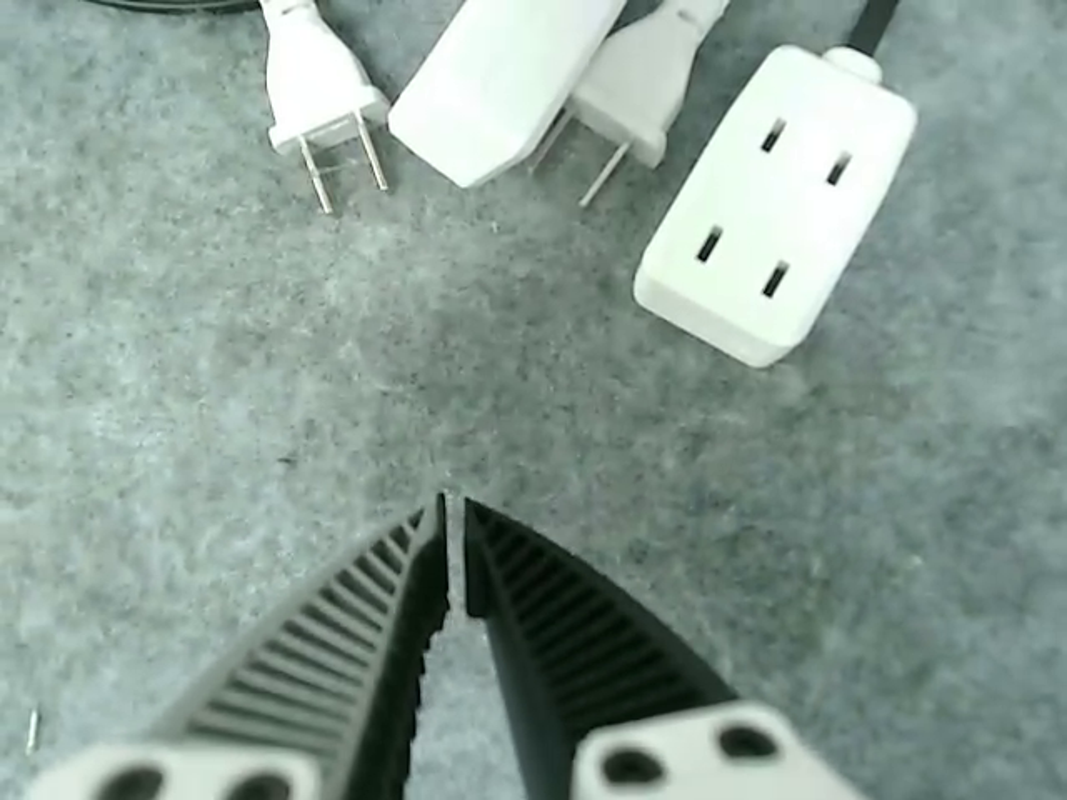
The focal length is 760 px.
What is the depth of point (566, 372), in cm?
12.6
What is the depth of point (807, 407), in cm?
12.0
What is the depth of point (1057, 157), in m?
0.117
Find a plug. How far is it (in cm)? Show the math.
Position in the image: (324, 95)
Edge pixels: (272, 108), (385, 100)
Span in pixels = sqrt((385 - 272)^2 + (108 - 100)^2) = 113 px
Real span: about 1.9 cm
Distance from the camera = focal length * real span / span in pixels = 760 * 1.9 / 113 = 12.8 cm
